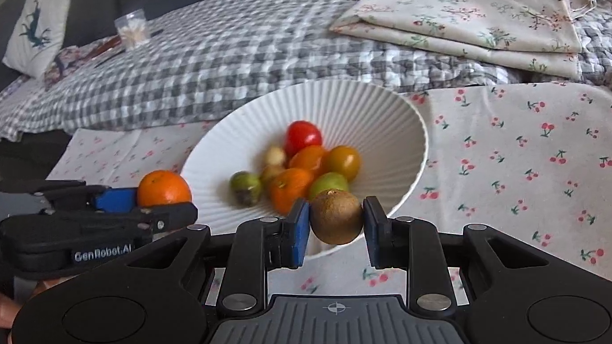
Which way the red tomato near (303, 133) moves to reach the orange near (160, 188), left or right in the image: left.
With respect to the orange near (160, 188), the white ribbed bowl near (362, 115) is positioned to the right in the frame.
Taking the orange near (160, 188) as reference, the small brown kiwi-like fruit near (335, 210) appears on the right side in the photo.
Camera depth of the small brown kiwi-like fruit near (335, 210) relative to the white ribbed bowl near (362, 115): closer.
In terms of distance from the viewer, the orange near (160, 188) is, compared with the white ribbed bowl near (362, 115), closer.
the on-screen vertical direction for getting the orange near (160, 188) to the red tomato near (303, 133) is up
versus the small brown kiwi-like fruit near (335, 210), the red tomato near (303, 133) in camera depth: farther
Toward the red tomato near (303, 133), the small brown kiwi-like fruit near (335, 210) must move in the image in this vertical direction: up.
